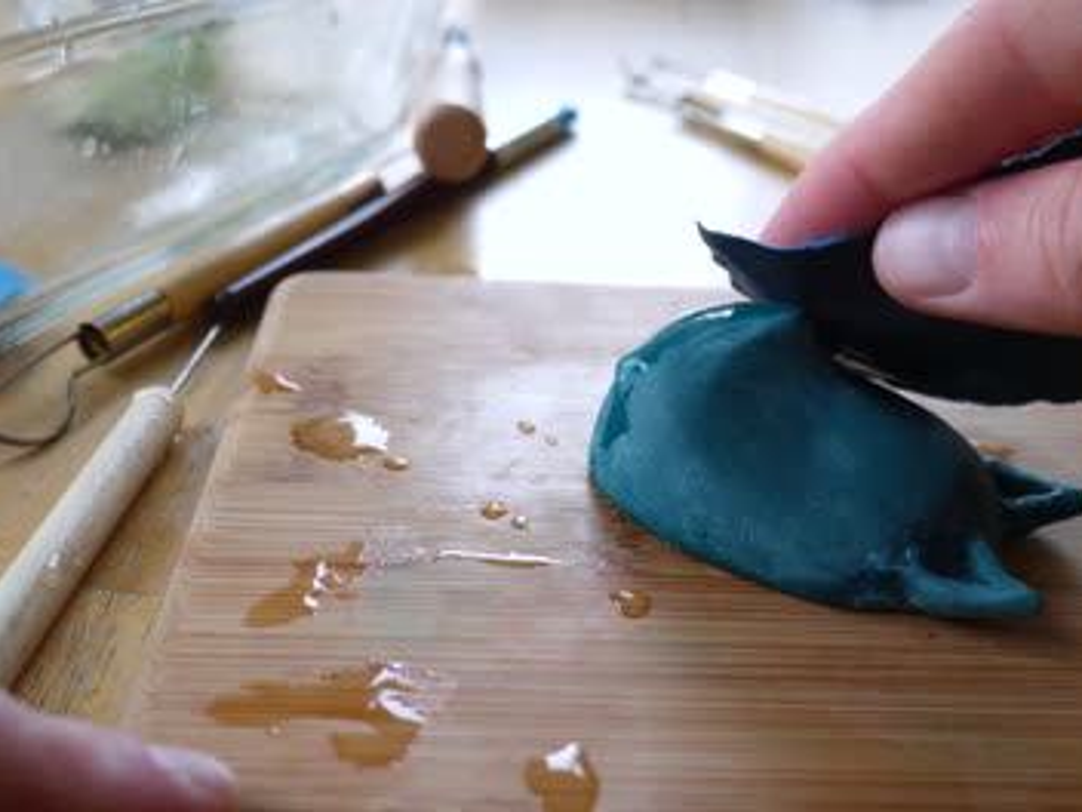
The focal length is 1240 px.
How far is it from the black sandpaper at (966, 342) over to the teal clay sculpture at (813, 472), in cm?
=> 2.7 cm
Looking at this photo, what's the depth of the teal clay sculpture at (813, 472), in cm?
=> 15.5 cm
